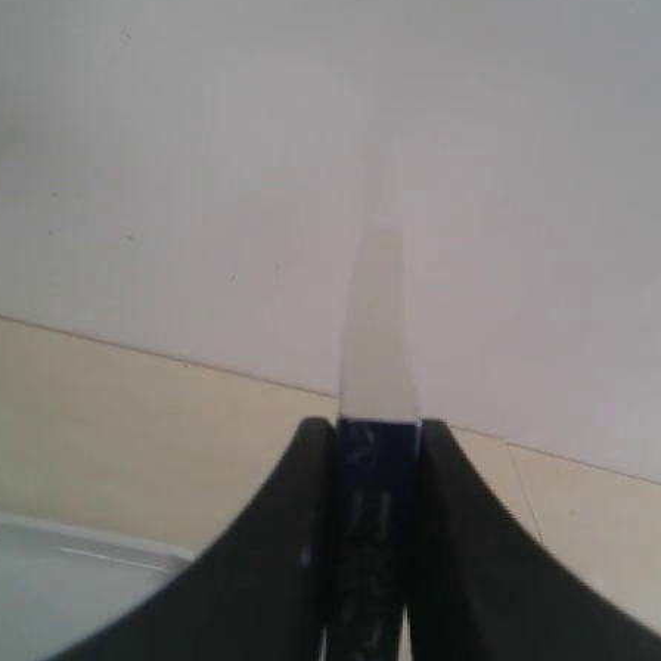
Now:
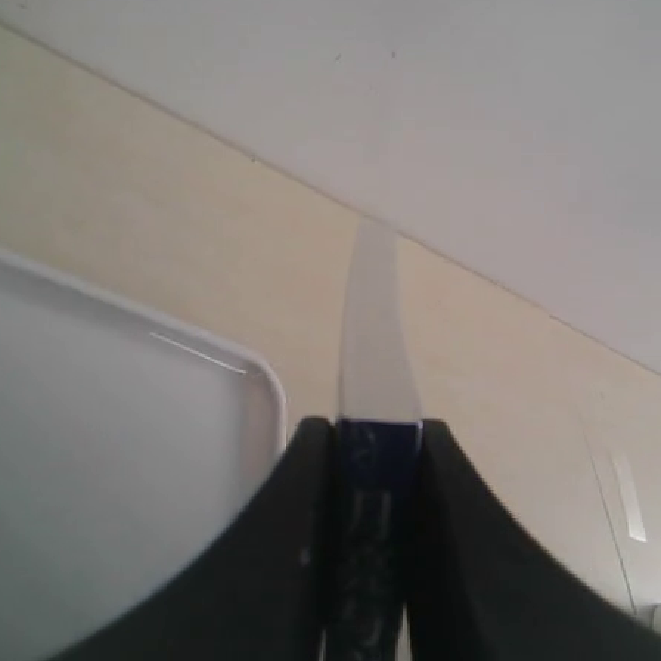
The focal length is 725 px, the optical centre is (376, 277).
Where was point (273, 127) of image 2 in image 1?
[198, 342]
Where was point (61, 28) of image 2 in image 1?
[7, 307]
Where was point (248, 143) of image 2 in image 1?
[181, 357]
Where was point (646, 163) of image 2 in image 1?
[529, 312]
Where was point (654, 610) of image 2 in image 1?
out of view
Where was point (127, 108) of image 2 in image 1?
[69, 355]
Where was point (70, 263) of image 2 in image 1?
[15, 506]
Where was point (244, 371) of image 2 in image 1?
[174, 570]
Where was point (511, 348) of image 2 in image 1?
hidden
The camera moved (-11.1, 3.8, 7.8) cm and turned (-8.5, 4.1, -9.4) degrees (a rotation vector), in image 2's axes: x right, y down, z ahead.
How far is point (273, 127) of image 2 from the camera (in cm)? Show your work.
Match in image 1: (198, 342)
Lens distortion: small
Without the rotation = (198, 342) rotated by (8.5, -4.1, 9.4) degrees = (142, 200)
Disparity in x = 142 - 273 = -131 px
Pixels from centre = 142 - 376 = -234 px
Depth = (focal length * move right - pixels from centre * move ahead) / disparity = (725 * (-11.1) - (-234) * 7.8) / (-131) = (-8047.5 - (-1825.2)) / (-131) = -6222.3 / (-131) = 47.5 cm
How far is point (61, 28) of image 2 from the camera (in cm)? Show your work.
Match in image 1: (7, 307)
Lens distortion: small
Without the rotation = (7, 307) rotated by (8.5, -4.1, 9.4) degrees = (-56, 130)
Disparity in x = -56 - 61 = -117 px
Pixels from centre = -56 - 376 = -432 px
Depth = (focal length * move right - pixels from centre * move ahead) / disparity = (725 * (-11.1) - (-432) * 7.8) / (-117) = (-8047.5 - (-3369.6)) / (-117) = -4677.9 / (-117) = 40.0 cm
